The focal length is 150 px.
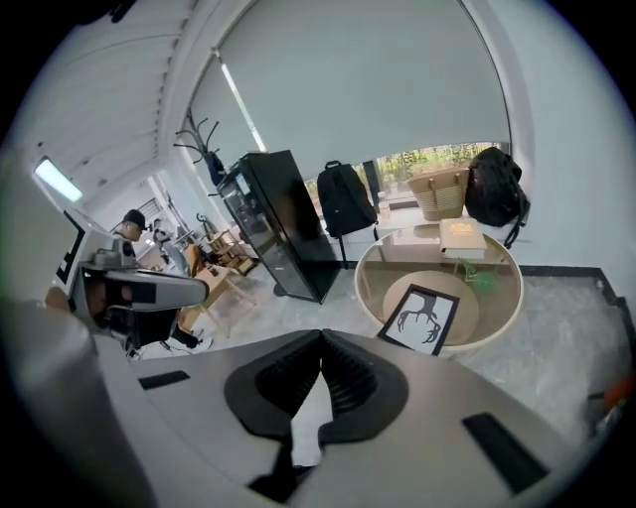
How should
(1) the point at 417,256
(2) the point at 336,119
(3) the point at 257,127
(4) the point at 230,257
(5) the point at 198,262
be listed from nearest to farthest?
(1) the point at 417,256 → (2) the point at 336,119 → (3) the point at 257,127 → (5) the point at 198,262 → (4) the point at 230,257

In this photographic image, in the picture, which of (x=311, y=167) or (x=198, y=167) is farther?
(x=198, y=167)

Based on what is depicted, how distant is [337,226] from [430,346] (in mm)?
910

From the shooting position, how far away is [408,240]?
67.7cm

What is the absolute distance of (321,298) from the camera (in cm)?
120.1

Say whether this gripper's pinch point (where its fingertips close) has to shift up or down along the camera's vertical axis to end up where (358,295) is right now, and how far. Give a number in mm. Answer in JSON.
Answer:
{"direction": "down", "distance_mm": 93}

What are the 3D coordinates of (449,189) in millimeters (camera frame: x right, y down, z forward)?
(725, -376, 646)

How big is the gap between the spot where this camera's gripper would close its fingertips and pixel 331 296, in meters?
1.17

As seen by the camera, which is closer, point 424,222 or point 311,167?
point 424,222

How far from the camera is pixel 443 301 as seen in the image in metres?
0.35

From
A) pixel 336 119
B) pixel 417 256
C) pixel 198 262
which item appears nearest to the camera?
pixel 417 256

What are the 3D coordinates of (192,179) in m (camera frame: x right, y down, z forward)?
(-2.384, -1.443, 2.134)

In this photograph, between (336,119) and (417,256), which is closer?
(417,256)

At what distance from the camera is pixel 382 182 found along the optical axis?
1054 millimetres

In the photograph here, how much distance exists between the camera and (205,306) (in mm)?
1141

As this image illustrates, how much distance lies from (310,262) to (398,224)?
67.2cm

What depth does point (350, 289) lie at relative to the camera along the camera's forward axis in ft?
3.98

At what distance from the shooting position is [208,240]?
7.432 feet

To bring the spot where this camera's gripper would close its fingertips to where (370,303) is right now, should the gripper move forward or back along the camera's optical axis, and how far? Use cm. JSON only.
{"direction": "forward", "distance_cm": 38.8}

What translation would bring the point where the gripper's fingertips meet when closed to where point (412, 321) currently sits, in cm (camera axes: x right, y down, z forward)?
(26.2, 12.8, 24.9)

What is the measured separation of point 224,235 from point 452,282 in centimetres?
286.0

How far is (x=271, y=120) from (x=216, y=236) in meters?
1.86

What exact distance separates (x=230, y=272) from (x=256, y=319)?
1.78 meters

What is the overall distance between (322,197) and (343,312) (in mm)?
857

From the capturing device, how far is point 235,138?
1281 millimetres

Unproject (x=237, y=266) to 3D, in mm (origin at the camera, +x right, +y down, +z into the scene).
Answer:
(-1342, 169, 2257)

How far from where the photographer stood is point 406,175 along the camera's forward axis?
0.96 meters
